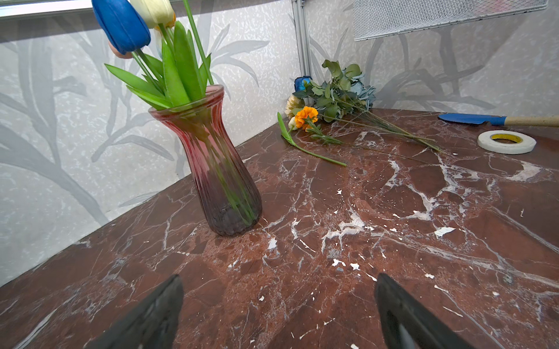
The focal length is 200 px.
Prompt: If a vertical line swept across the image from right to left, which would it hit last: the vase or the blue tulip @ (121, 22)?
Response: the blue tulip

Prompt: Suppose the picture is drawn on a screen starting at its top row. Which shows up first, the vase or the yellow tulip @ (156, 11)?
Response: the yellow tulip

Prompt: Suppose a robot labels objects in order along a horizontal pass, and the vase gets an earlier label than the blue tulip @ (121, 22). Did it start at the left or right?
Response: right

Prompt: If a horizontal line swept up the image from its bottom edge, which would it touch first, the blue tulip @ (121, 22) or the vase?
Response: the vase

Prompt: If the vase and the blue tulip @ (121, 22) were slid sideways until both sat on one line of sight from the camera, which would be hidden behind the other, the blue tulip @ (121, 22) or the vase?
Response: the vase

